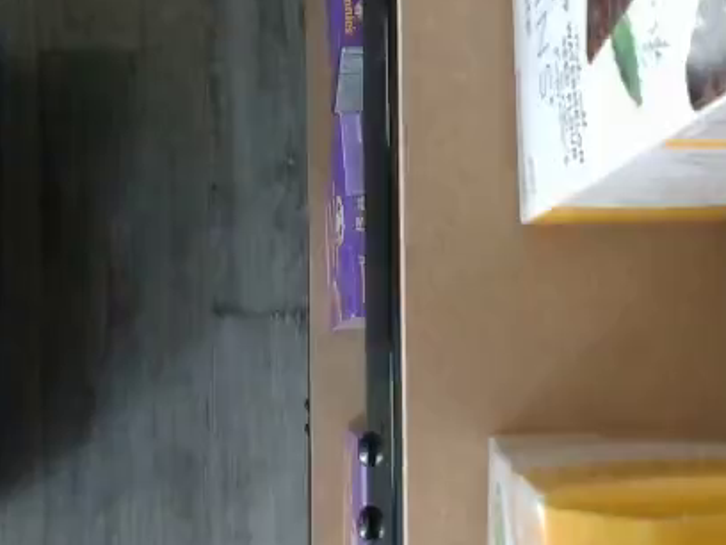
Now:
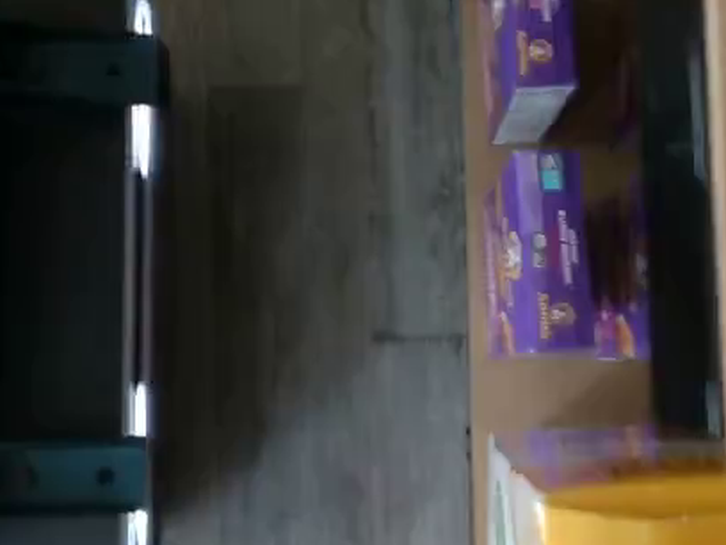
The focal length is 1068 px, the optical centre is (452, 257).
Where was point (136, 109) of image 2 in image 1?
out of view
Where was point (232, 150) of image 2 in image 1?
[64, 115]
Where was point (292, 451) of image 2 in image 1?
[125, 428]
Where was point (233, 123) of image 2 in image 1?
[66, 87]
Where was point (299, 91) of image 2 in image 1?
[137, 55]
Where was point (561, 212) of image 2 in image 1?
hidden
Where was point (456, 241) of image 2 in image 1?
[301, 212]
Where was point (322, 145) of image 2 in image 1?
[161, 111]
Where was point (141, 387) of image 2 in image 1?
out of view
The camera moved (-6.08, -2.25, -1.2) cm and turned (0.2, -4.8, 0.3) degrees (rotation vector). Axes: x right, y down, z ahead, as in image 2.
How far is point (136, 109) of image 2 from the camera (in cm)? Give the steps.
In image 1: out of view, so can't triangulate
Depth by eye ≈ 66.4 cm
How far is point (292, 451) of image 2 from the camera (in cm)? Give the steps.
In image 1: (125, 428)
Lens distortion: small
Without the rotation = (125, 428) rotated by (-0.2, 4.8, -0.3) degrees = (221, 430)
Disparity in x = 221 − 292 = -71 px
Pixels from centre = 221 − 452 = -231 px
Depth = (focal length × move right − pixels from centre × move ahead) ÷ disparity = (1068 × (-6.08) − (-231) × (-1.2)) ÷ (-71) = (-6493.44 − 277.2) ÷ (-71) = -6770.64 ÷ (-71) = 95.4 cm
